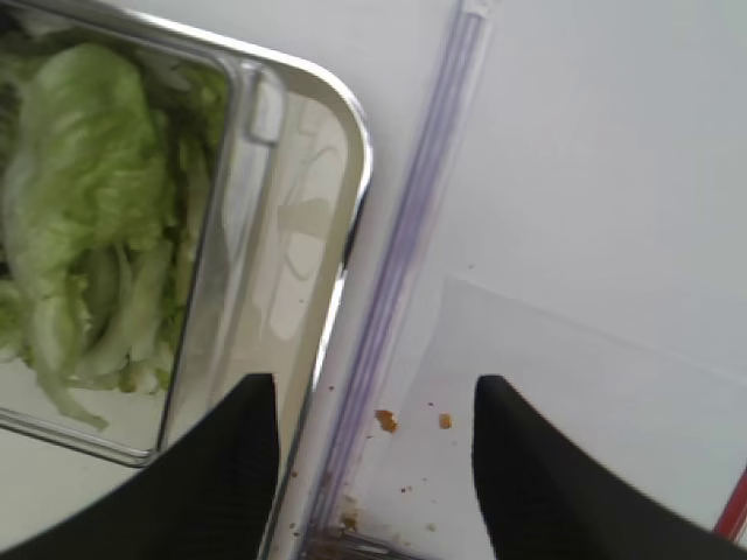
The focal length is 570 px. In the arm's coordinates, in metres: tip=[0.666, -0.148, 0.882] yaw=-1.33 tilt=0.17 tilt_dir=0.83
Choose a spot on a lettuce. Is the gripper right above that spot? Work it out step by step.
Lettuce: pixel (83, 197)
Going straight down, the gripper lands at: (399, 282)
Offset right in the image ≈ -0.094 m
Offset up in the image ≈ 0.037 m
Image right, in the arm's axes = (cos(yaw), sin(yaw)) = (cos(-1.33), sin(-1.33)) = (0.238, -0.971)
Image up, in the arm's axes = (-sin(yaw), cos(yaw)) = (0.971, 0.238)
Move = offset right × image right + offset up × image up = -0.094 × (0.238, -0.971) + 0.037 × (0.971, 0.238) = (0.014, 0.100) m
New position = tip + move = (0.666, -0.148) + (0.014, 0.100) = (0.680, -0.048) m
Distance to move = √(0.014² + 0.100²) = 0.101 m
Lined up (within 0.02 m)? 0.101 ≥ 0.02, so no
